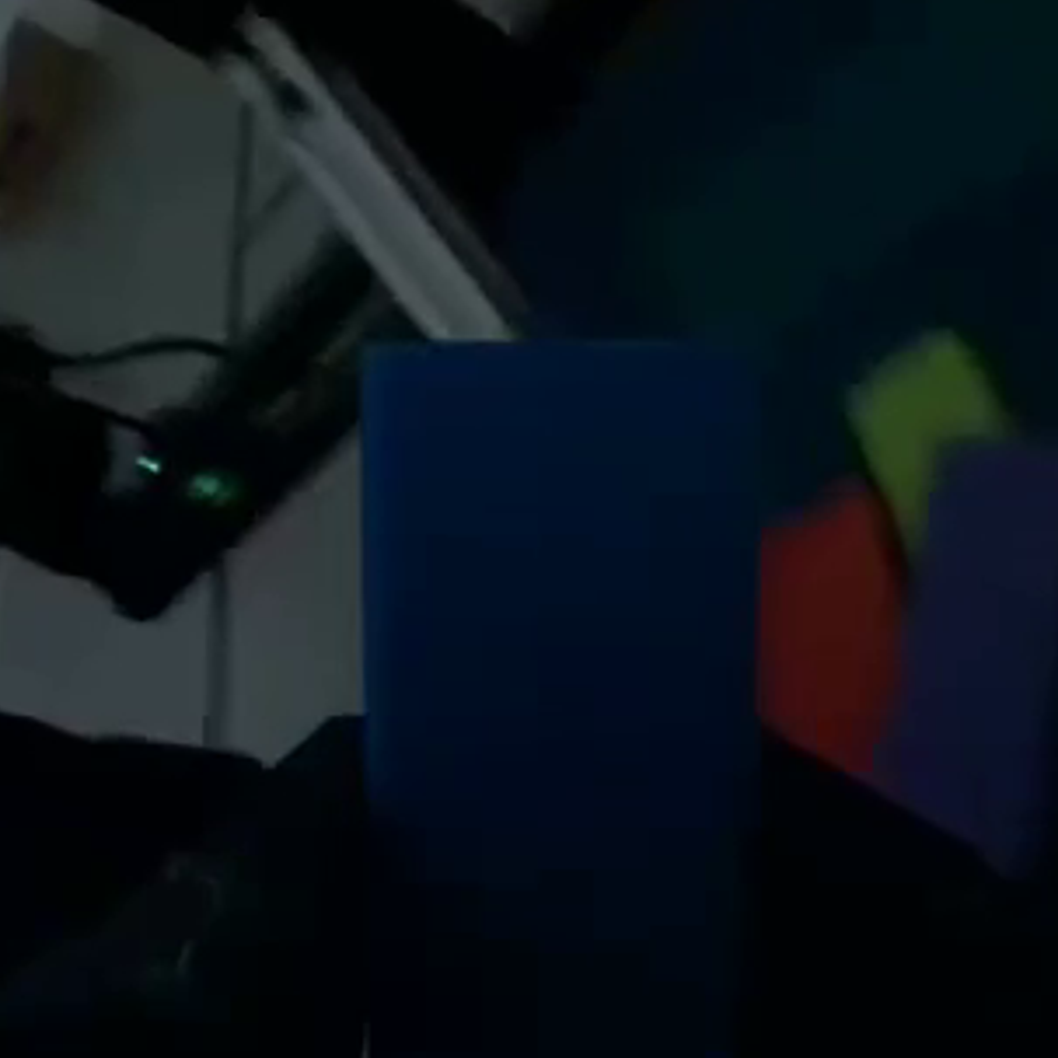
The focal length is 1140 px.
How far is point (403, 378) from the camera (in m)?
0.085
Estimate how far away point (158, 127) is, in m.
3.524
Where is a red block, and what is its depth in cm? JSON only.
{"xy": [829, 637], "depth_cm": 19.2}
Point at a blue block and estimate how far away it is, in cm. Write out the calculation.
Location: (563, 721)
Endpoints: (364, 728), (755, 728)
Span in the image = 755 - 364 = 391 px
True span: about 3.0 cm
Distance from the camera = focal length * true span / span in the image = 1140 * 3.0 / 391 = 8.7 cm
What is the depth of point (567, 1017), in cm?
8.7
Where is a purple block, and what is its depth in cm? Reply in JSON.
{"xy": [1003, 637], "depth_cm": 15.9}
